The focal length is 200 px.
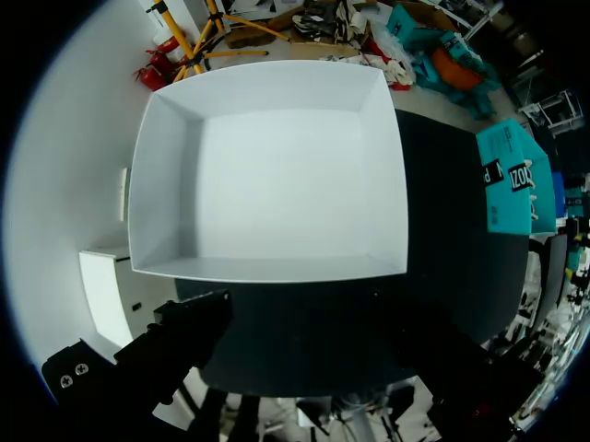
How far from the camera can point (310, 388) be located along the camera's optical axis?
13.82 inches

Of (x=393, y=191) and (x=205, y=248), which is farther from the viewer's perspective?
(x=205, y=248)

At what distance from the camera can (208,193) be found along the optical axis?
33.7cm

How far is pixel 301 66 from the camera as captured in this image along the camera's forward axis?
21.1 centimetres

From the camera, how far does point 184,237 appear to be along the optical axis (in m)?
0.337

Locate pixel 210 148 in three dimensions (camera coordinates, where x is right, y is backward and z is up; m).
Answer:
(-0.187, -0.335, 0.160)

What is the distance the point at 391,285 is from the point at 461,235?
0.225 metres

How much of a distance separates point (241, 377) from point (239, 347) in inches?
3.93

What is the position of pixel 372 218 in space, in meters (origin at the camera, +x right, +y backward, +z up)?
(0.118, -0.319, 0.016)

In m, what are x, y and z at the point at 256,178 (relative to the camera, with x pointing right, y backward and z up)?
(-0.086, -0.339, 0.091)

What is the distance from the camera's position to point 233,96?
27.5cm

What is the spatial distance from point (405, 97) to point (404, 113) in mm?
1181

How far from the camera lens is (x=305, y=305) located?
13.62 inches

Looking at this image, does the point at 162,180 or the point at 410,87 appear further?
the point at 410,87

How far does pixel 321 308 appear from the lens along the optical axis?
1.138ft

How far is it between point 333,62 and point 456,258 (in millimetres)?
471

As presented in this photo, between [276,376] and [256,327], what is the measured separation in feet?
0.476

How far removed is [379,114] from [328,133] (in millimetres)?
118

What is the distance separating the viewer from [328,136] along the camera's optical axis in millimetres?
341

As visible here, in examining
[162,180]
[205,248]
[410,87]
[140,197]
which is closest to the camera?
[140,197]

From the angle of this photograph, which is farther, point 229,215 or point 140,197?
point 229,215

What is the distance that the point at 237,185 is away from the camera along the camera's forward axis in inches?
13.32

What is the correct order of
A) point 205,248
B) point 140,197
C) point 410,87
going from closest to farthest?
point 140,197
point 205,248
point 410,87
